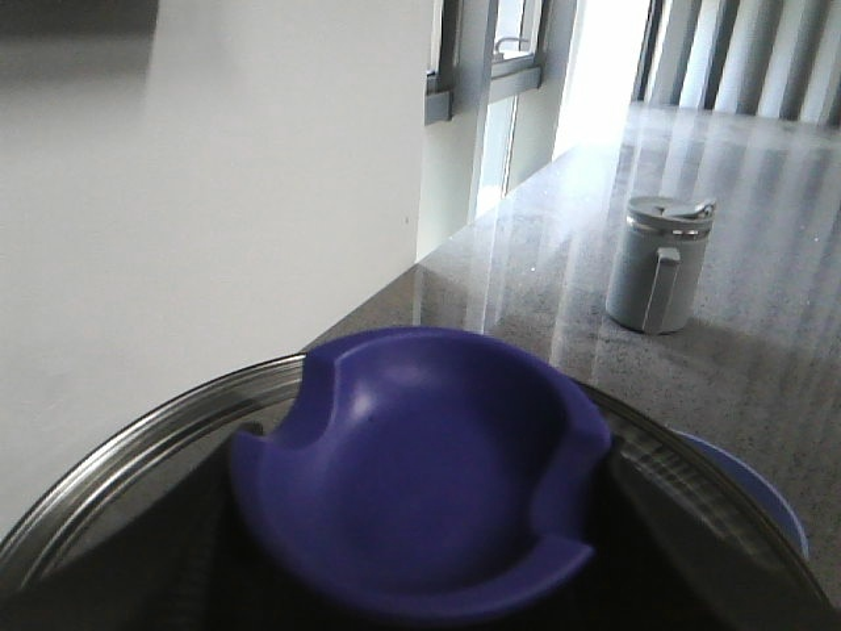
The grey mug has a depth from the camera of 0.631 metres.
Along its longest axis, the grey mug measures 0.142 metres.
